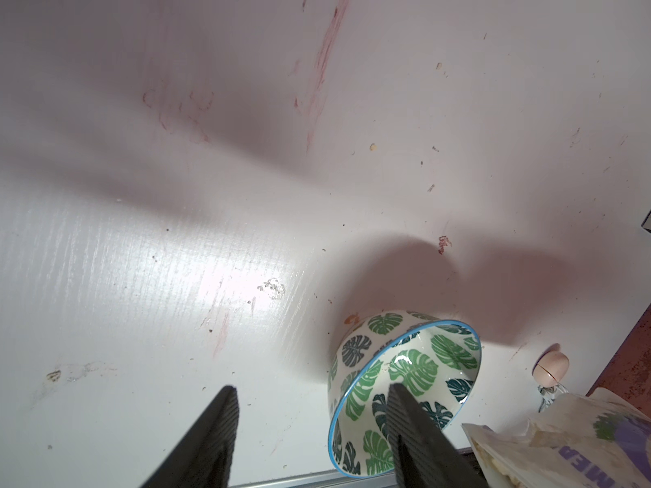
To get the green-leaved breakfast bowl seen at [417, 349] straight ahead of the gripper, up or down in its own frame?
down

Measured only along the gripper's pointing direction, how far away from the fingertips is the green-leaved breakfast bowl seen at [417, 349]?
10.1 centimeters

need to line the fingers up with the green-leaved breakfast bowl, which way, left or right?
right

